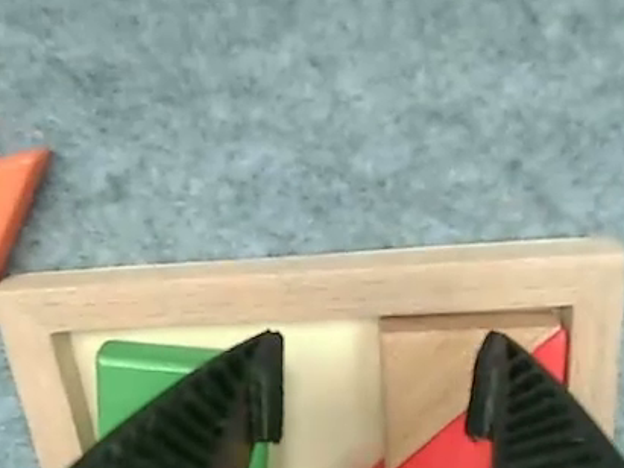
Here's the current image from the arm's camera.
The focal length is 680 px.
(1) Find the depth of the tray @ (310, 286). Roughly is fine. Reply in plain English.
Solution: From the lens, the tray @ (310, 286) is about 5 in away.
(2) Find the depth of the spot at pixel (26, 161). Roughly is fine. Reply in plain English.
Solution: From the lens, the spot at pixel (26, 161) is about 5 in away.
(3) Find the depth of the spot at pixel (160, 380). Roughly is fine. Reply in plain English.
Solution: From the lens, the spot at pixel (160, 380) is about 5 in away.
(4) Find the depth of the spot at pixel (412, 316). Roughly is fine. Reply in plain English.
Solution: From the lens, the spot at pixel (412, 316) is about 5 in away.
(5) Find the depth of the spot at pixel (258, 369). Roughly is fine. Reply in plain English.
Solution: From the lens, the spot at pixel (258, 369) is about 4 in away.
